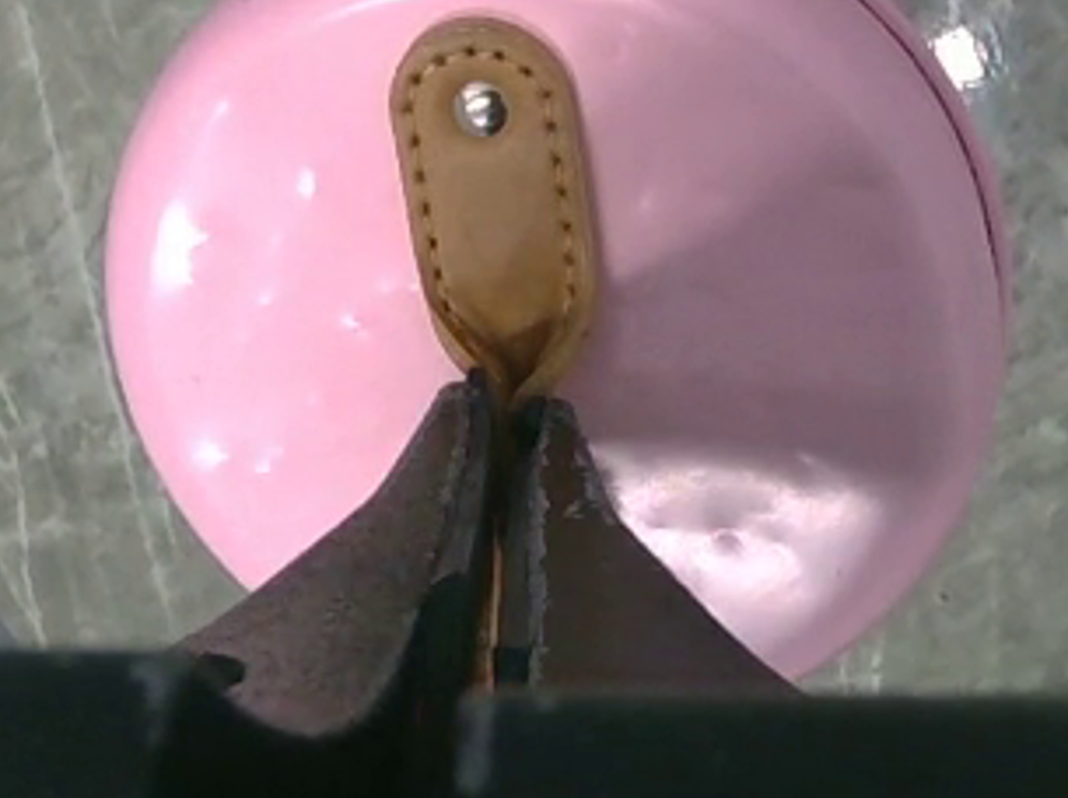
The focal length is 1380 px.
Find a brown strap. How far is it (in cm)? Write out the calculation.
Pixel: (481, 92)
Edge pixels: (409, 223), (589, 193)
Size in the image = sqrt((589 - 409)^2 + (223 - 193)^2) = 182 px
Physical size: about 1.9 cm
Distance from the camera = focal length * physical size / size in the image = 1380 * 1.9 / 182 = 14.4 cm
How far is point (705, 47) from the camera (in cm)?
13.5
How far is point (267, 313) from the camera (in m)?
0.153
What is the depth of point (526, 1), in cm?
13.5
